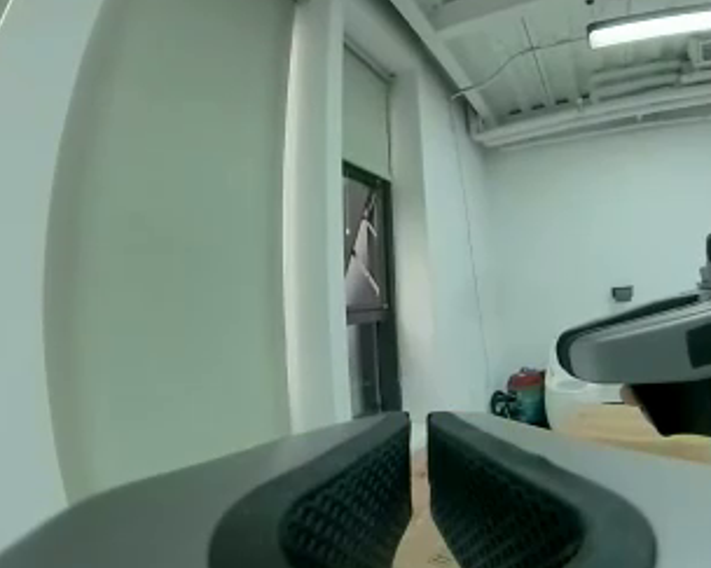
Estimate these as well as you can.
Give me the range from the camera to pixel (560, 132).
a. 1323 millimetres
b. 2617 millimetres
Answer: b
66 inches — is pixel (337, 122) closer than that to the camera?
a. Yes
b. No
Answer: a
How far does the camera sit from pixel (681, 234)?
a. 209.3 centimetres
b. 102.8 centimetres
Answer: a
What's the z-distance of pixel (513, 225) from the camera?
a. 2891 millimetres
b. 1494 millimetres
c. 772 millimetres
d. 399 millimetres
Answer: a
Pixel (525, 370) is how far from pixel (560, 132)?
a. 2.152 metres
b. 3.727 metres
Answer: a
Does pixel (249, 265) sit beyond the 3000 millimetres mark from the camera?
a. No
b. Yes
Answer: a
